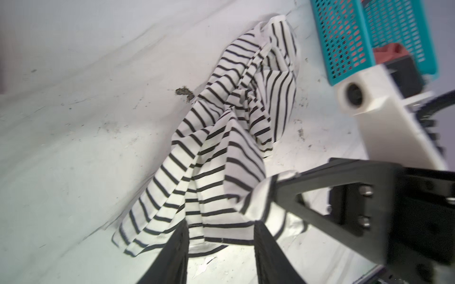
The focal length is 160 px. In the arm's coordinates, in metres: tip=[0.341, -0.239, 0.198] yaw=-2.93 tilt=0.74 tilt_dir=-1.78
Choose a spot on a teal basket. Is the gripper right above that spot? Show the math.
Teal basket: pixel (356, 27)
Spot straight below the gripper: (188, 196)
Offset right in the picture ≈ 0.299 m
Offset up in the picture ≈ 0.292 m
Picture right, in the arm's axes = (cos(yaw), sin(yaw)) = (cos(-2.93), sin(-2.93)) = (-0.978, -0.210)
Picture up, in the arm's axes = (-sin(yaw), cos(yaw)) = (0.210, -0.978)
Move = offset right × picture right + offset up × picture up = 0.299 × (-0.978, -0.210) + 0.292 × (0.210, -0.978) = (-0.231, -0.348) m
Target = tip + move = (0.341, -0.239) + (-0.231, -0.348) = (0.110, -0.587) m
Length of the move = √((-0.231)² + (-0.348)²) = 0.418 m
Lined up (within 0.02 m)? 0.418 ≥ 0.02, so no
